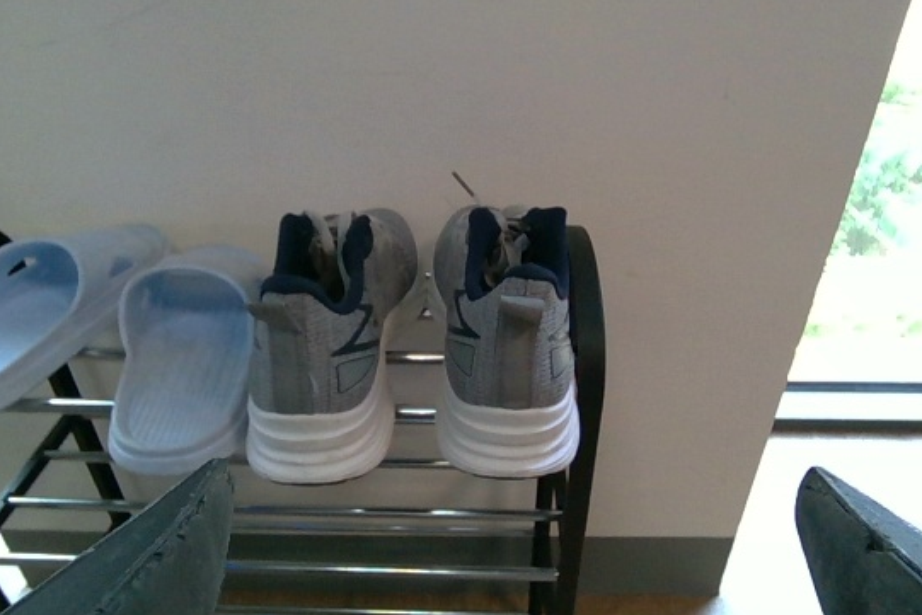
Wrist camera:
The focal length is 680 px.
Operator: how much left or right till im lined up with the slides @ x=179, y=356
A: 190 mm left
B: 190 mm right
Robot: A
Operator: how much left or right till im lined up with the sneakers @ x=324, y=356
A: 74 mm left
B: 74 mm right
Robot: A
Operator: At what distance from the camera does the sneakers @ x=324, y=356 appear?
A: 3102 mm
B: 329 mm
C: 1468 mm
D: 695 mm
Robot: B
